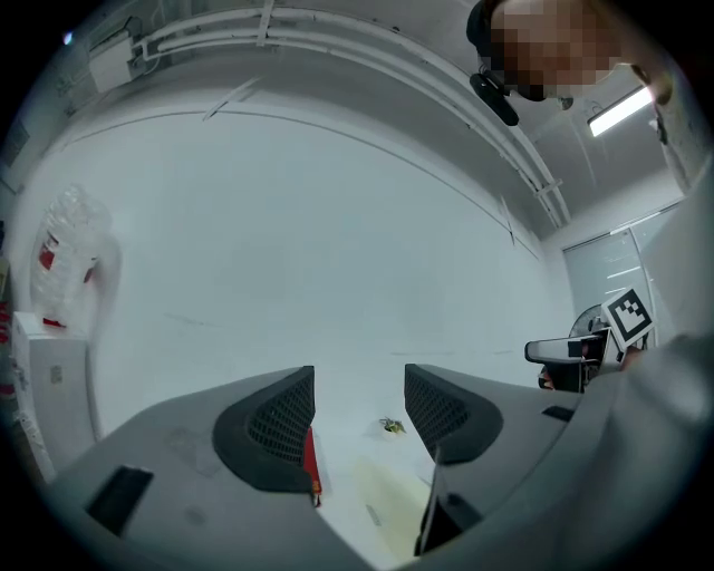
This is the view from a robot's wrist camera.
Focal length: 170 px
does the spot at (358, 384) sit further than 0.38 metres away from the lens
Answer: Yes.
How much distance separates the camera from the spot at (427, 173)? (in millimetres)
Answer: About 951 millimetres.
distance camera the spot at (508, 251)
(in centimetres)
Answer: About 115.2 centimetres.
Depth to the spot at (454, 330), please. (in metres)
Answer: About 0.705 metres.
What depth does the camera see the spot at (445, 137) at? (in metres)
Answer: About 1.345 metres.
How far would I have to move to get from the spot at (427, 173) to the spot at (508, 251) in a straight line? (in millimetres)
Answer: About 961 millimetres.
